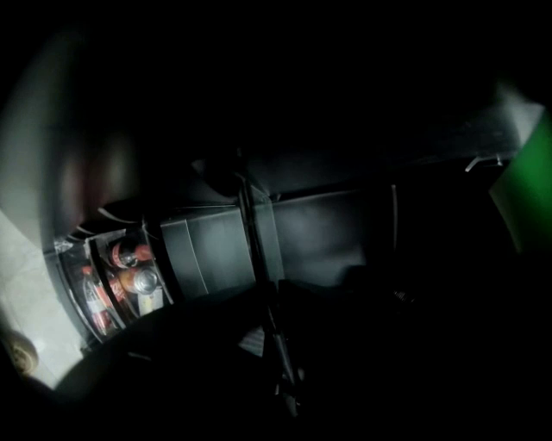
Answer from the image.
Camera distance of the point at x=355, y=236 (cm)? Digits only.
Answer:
30.5
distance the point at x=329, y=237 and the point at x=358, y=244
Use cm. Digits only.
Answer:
8.4
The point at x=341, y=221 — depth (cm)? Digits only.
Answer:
30.0
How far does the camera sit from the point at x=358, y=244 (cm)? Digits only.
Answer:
30.6
